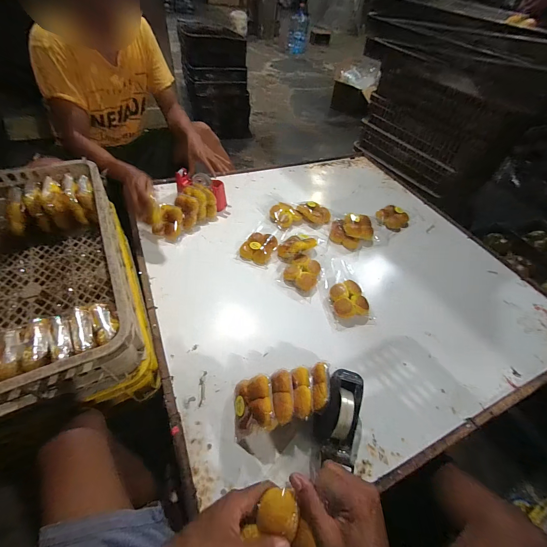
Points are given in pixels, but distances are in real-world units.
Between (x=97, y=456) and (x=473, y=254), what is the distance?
3.942ft

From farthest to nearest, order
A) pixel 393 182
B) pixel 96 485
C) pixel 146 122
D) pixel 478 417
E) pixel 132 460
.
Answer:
pixel 393 182 → pixel 146 122 → pixel 478 417 → pixel 132 460 → pixel 96 485

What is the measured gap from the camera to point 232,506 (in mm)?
323

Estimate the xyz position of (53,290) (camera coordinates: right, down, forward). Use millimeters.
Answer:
(-523, 41, 649)

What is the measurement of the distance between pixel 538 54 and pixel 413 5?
0.51 meters

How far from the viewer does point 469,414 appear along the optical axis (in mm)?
648

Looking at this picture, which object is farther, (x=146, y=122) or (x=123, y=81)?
(x=146, y=122)

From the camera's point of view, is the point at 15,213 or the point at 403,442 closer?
the point at 403,442

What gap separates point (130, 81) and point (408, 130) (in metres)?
1.20

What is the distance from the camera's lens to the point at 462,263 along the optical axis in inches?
38.72

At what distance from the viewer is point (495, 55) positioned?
1007 millimetres

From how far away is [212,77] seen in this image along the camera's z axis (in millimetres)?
1757

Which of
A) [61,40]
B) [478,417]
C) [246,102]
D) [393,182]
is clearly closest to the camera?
[478,417]

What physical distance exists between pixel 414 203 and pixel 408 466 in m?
0.99

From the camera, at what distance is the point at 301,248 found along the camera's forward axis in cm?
88.7

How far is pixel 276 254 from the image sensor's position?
3.022 feet

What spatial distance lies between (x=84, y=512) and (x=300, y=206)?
98.8 cm

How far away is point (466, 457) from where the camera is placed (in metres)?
0.81

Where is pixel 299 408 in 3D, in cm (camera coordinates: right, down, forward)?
(5.4, 28.1, 56.7)

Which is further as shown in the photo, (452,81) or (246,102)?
(246,102)

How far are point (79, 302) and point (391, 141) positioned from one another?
1472mm

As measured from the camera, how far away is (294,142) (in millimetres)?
2196

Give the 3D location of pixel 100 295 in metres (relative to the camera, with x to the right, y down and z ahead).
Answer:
(-0.413, 0.053, 0.655)
